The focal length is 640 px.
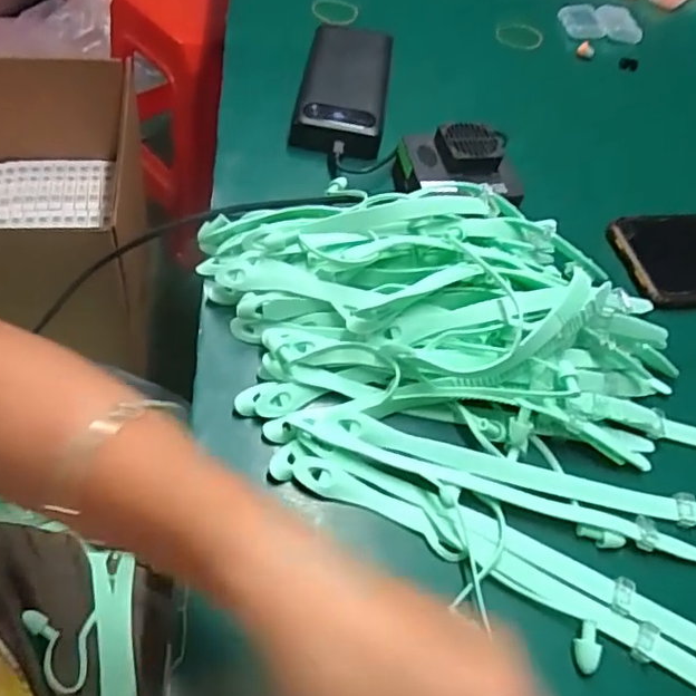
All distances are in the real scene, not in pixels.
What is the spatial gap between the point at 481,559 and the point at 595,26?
558mm

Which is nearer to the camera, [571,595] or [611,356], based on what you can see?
[571,595]

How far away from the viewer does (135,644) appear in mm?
424

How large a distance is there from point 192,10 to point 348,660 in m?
1.185

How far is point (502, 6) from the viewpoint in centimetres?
77.5

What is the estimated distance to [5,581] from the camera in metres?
0.397

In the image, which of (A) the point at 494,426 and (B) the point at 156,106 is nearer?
(A) the point at 494,426

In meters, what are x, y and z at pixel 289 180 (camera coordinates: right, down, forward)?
(-0.047, -0.131, 0.484)

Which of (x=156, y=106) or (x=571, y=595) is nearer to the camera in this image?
(x=571, y=595)

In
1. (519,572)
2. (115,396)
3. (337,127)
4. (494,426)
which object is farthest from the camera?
(337,127)

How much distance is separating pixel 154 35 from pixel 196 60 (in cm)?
11.4

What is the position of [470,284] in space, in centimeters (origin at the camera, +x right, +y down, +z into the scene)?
(7.0, -3.9, 38.9)

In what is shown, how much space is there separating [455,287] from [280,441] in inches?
5.38

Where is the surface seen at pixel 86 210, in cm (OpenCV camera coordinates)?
(-43.3, -22.8, 100.2)

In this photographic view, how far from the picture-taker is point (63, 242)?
2.345 ft

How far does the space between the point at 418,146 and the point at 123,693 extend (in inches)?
16.22

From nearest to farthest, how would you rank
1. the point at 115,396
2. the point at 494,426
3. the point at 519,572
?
1. the point at 115,396
2. the point at 519,572
3. the point at 494,426

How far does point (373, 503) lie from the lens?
0.353 meters

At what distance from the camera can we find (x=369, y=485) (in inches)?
13.99

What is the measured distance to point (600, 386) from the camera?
1.337ft

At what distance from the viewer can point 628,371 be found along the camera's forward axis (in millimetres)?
422

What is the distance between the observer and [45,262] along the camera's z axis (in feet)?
2.372

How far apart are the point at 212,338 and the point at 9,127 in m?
0.814
